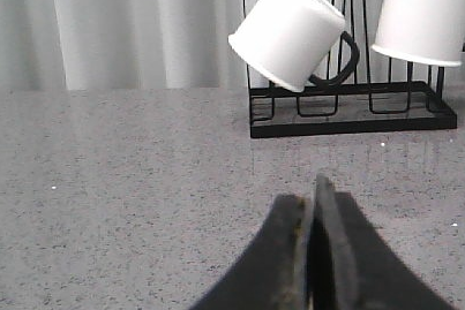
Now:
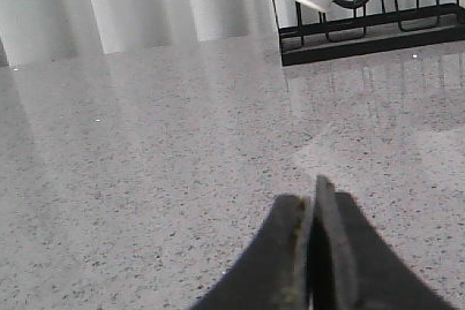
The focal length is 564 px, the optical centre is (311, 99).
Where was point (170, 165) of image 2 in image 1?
[124, 265]
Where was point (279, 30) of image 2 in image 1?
[250, 89]
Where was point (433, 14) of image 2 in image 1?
[404, 90]
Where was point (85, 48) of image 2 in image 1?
[47, 81]
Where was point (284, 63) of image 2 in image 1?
[252, 135]
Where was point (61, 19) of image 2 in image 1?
[25, 49]
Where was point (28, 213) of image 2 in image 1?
out of view
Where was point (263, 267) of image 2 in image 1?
on the gripper
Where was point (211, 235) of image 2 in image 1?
out of view
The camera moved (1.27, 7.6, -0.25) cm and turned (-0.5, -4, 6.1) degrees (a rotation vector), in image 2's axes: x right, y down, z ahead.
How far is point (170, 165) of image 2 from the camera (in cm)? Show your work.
Same point in image 1: (124, 265)
Lens distortion: small
Corrected for the turn = (124, 265) rotated by (0.5, 4, -6.1) degrees = (185, 273)
Disparity in y = 273 - 165 = 108 px
Pixels from centre = 273 - 99 = 174 px
Depth = (focal length · move down - pixels from centre · move ahead) / disparity = (564 · 7.6 - 174 · (-0.25)) / 108 = (4286.4 - (-43.5)) / 108 = 4329.9 / 108 = 40.1 cm
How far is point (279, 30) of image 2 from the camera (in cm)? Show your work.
Same point in image 1: (250, 89)
Lens distortion: small
Corrected for the turn = (250, 89) rotated by (0.5, 4, -6.1) degrees = (289, 89)
Disparity in y = 89 - 30 = 59 px
Pixels from centre = 89 - 99 = -10 px
Depth = (focal length · move down - pixels from centre · move ahead) / disparity = (564 · 7.6 - (-10) · (-0.25)) / 59 = (4286.4 - 2.5) / 59 = 4283.9 / 59 = 72.6 cm
